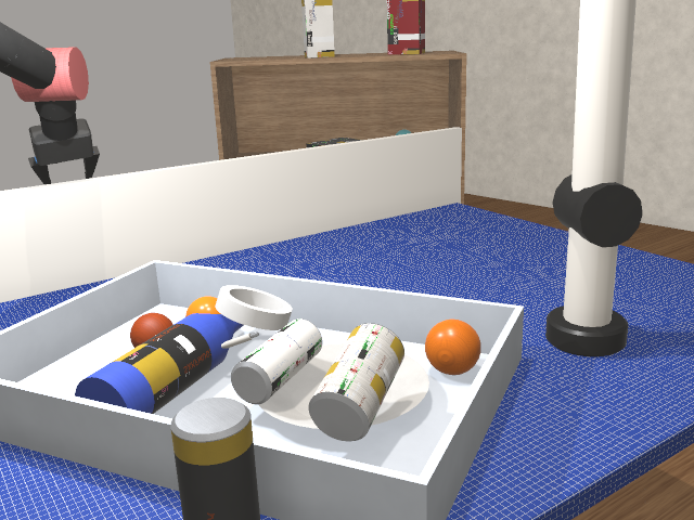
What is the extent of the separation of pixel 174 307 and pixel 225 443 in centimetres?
61.1

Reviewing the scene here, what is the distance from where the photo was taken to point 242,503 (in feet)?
1.919

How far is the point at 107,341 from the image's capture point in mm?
1019

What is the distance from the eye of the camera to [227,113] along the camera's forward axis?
2197mm

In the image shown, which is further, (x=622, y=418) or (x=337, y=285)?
(x=337, y=285)

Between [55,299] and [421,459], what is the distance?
0.766 metres

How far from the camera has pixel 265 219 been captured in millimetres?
1445

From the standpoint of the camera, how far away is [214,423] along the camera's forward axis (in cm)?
57.2

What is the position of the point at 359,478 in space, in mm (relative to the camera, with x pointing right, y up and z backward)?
(11, -184, -585)

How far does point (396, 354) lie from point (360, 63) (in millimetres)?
1716

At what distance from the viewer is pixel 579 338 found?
914mm

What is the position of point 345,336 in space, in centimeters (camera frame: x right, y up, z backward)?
(-0.2, -11.0, -100.5)

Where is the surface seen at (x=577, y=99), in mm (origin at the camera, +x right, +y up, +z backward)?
(286, 200, -860)

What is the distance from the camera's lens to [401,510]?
57.6 centimetres

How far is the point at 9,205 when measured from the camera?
1.165 meters

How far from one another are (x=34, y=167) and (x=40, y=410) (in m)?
0.646

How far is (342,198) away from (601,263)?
0.742 metres

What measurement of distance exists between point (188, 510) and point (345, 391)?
184mm

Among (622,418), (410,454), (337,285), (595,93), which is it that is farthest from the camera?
(337,285)

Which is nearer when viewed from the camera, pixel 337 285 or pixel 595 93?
pixel 595 93

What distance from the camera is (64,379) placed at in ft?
2.991

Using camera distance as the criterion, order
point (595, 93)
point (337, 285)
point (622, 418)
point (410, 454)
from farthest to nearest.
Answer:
point (337, 285) > point (595, 93) > point (622, 418) > point (410, 454)
